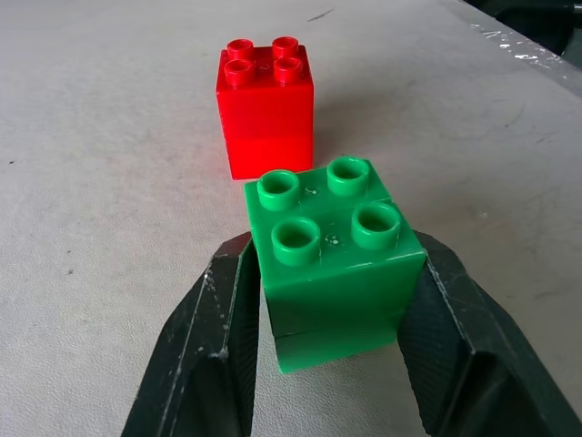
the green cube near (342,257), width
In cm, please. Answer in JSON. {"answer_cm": 3.3}
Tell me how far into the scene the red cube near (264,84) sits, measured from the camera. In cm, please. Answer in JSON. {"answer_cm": 12.0}
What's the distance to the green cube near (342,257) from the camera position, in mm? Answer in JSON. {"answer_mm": 73}
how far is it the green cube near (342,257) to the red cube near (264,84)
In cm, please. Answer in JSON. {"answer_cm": 7.4}
